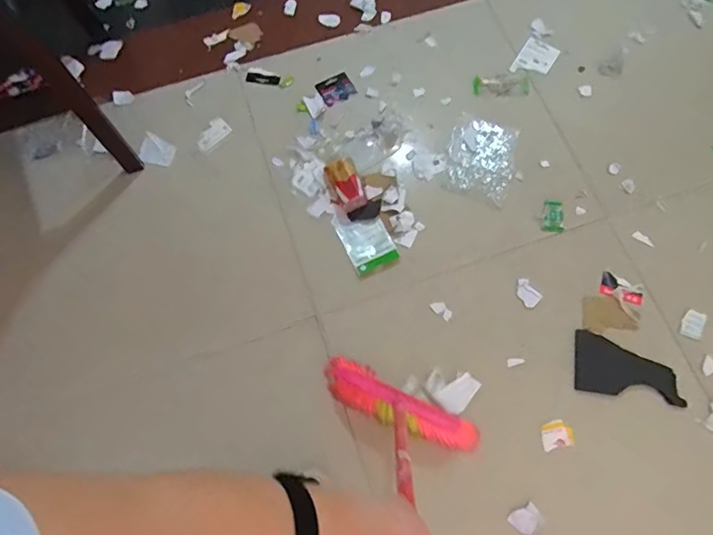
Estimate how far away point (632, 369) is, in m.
1.110
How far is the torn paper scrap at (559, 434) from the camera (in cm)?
107.8
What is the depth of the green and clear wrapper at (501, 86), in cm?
135.3
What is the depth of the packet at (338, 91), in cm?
136.2
